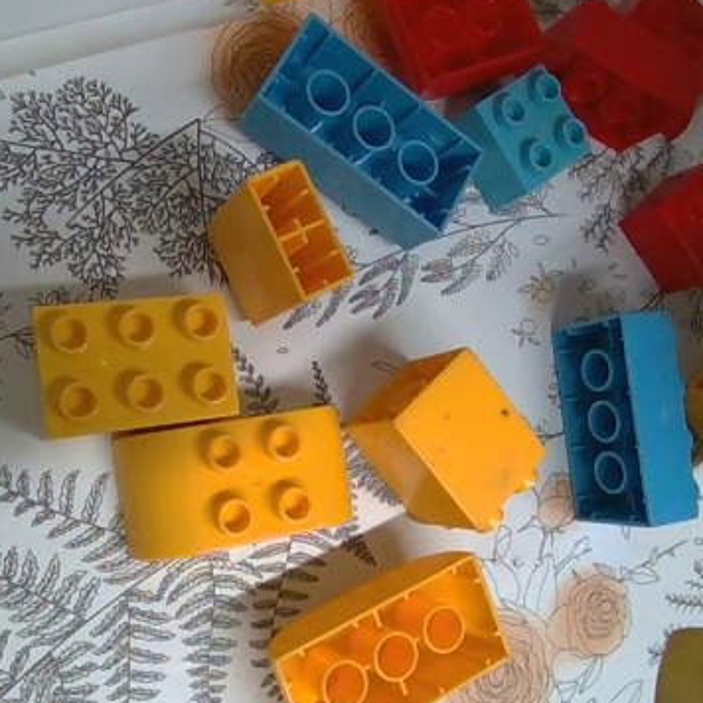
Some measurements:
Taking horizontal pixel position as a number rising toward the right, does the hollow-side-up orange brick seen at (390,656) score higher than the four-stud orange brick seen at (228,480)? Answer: Yes
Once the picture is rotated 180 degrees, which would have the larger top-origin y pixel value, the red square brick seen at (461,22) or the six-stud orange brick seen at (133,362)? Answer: The red square brick
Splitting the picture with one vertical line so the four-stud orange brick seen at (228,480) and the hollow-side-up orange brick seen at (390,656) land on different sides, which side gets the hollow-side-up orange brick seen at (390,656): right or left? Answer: Right
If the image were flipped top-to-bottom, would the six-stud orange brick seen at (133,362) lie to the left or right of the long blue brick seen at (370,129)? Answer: Left
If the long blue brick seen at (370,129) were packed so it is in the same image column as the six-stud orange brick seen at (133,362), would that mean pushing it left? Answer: Yes
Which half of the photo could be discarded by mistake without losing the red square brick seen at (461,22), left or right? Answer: Left
